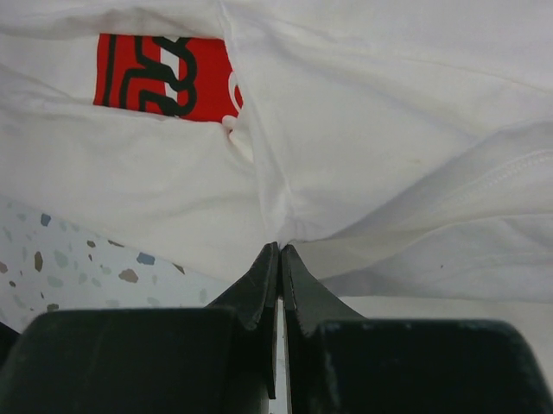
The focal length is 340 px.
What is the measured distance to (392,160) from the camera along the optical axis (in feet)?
0.58

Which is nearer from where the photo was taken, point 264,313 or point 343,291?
point 264,313

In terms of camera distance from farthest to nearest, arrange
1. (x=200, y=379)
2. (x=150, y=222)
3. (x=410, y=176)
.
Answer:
(x=150, y=222) > (x=410, y=176) > (x=200, y=379)

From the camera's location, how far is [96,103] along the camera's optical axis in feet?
0.87

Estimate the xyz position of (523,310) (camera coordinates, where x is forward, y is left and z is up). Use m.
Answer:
(0.177, -0.126, -0.051)

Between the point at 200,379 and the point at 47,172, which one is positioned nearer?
the point at 200,379

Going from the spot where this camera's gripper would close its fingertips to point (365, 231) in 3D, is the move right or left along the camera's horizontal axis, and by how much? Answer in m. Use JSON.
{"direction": "right", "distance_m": 0.045}

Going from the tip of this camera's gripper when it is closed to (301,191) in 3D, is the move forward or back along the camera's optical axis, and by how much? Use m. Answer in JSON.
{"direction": "forward", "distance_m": 0.035}

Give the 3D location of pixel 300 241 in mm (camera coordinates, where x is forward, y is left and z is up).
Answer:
(181, -9, -16)

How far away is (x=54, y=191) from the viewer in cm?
30.1

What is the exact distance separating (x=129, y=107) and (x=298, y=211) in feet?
0.54

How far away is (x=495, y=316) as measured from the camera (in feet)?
0.59

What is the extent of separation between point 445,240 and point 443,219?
11mm

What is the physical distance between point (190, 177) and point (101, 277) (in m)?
0.14

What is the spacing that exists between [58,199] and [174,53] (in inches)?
6.82

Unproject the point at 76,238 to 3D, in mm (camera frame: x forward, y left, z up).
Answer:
(299, 184, -23)

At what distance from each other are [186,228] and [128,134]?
3.29 inches

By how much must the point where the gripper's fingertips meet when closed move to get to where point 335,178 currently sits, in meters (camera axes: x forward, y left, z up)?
(0.033, -0.029, 0.036)

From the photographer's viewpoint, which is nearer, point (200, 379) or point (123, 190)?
point (200, 379)

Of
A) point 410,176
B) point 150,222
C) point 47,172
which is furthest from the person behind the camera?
point 47,172

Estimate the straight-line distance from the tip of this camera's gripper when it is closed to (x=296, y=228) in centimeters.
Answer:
3.3

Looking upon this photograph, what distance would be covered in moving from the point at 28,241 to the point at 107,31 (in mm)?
213

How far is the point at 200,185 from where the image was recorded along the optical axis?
0.761 feet

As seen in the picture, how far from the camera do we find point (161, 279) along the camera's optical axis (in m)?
0.27

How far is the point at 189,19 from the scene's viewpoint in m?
0.22

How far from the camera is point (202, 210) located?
241 millimetres

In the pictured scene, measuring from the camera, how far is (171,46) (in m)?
0.23
